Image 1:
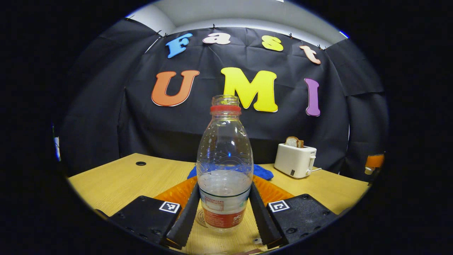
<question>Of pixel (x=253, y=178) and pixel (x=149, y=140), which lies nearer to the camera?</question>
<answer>Pixel (x=253, y=178).</answer>
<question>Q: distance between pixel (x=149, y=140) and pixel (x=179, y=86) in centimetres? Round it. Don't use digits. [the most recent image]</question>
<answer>Thirty-eight centimetres.</answer>
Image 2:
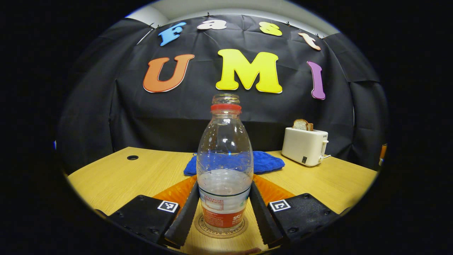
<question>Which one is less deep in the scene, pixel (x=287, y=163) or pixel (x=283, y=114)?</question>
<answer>Pixel (x=287, y=163).</answer>
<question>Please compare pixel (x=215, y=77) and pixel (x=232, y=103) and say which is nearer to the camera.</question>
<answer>Pixel (x=232, y=103).</answer>
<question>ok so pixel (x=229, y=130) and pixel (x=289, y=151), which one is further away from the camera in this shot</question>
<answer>Pixel (x=289, y=151).</answer>
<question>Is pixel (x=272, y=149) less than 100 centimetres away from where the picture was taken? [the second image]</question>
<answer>Yes.</answer>
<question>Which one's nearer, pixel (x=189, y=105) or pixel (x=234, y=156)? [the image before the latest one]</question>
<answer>Pixel (x=234, y=156).</answer>
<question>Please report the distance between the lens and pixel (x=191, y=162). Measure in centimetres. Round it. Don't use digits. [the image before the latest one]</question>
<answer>Fifty-four centimetres.</answer>
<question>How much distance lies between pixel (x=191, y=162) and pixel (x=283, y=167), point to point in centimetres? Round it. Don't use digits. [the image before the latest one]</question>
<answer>Forty-six centimetres.</answer>
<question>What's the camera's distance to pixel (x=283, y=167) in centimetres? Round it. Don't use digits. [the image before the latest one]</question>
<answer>Forty-six centimetres.</answer>
